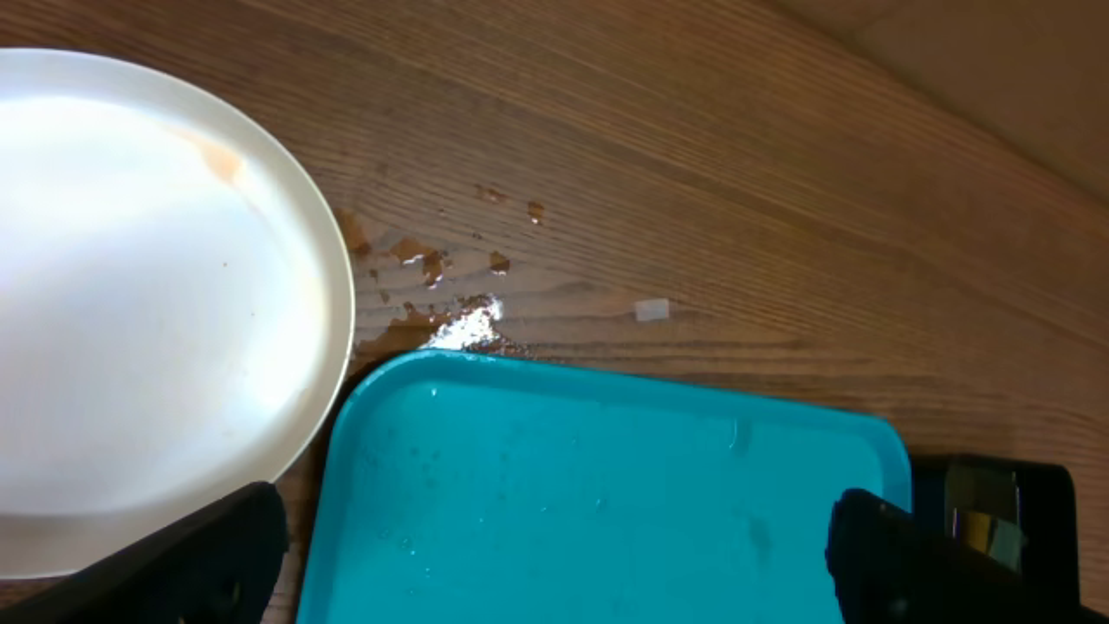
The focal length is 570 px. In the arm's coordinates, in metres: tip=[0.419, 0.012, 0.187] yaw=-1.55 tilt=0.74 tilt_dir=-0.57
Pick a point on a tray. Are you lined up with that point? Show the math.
Tray: pixel (607, 486)
Where the gripper would land if lowered vertically: (371, 432)
Gap right in the picture ≈ 0.130 m
Gap up in the picture ≈ -0.033 m
Picture right, in the arm's axes = (cos(yaw), sin(yaw)) = (cos(-1.55), sin(-1.55)) = (0.021, -1.000)
Picture up, in the arm's axes = (-sin(yaw), cos(yaw)) = (1.000, 0.021)
Move = gap right × picture right + gap up × picture up = 0.130 × (0.021, -1.000) + (-0.033) × (1.000, 0.021) = (-0.030, -0.131) m
New position = tip + move = (0.419, 0.012) + (-0.030, -0.131) = (0.389, -0.119) m
Length of the move = √((-0.030)² + (-0.131)²) = 0.134 m
Lined up (within 0.02 m)? 0.134 ≥ 0.02, so no
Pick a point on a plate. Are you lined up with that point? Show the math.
Plate: pixel (141, 312)
Where the gripper would land if lowered vertically: (371, 432)
Gap right in the picture ≈ -0.094 m
Gap up in the picture ≈ 0.051 m
Picture right, in the arm's axes = (cos(yaw), sin(yaw)) = (cos(-1.55), sin(-1.55)) = (0.021, -1.000)
Picture up, in the arm's axes = (-sin(yaw), cos(yaw)) = (1.000, 0.021)
Move = gap right × picture right + gap up × picture up = -0.094 × (0.021, -1.000) + 0.051 × (1.000, 0.021) = (0.049, 0.095) m
New position = tip + move = (0.419, 0.012) + (0.049, 0.095) = (0.468, 0.107) m
Length of the move = √(0.049² + 0.095²) = 0.107 m
Lined up (within 0.02 m)? 0.107 ≥ 0.02, so no
